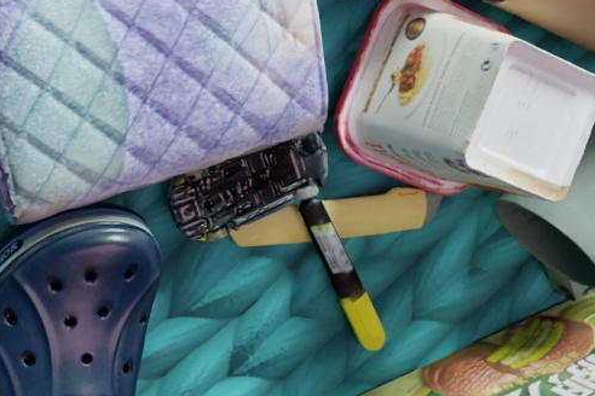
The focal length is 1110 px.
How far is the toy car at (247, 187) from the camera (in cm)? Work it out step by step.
Edge pixels: (171, 215), (327, 164)
True size parallel to the image plane ≈ 9.9 cm
Size in the image = sqrt((327 - 171)^2 + (215 - 164)^2) = 164 px
Depth = focal length * true size / size in the image = 1110 * 9.9 / 164 = 67.0 cm
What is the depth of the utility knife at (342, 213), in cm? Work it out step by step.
Edge pixels: (229, 235), (439, 203)
True size parallel to the image plane ≈ 13.5 cm
Size in the image = sqrt((439 - 229)^2 + (235 - 203)^2) = 212 px
Depth = focal length * true size / size in the image = 1110 * 13.5 / 212 = 70.7 cm
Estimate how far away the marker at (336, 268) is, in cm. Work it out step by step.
Edge pixels: (303, 189), (380, 347)
True size parallel to the image plane ≈ 11.2 cm
Size in the image = sqrt((380 - 303)^2 + (347 - 189)^2) = 176 px
Depth = focal length * true size / size in the image = 1110 * 11.2 / 176 = 70.6 cm
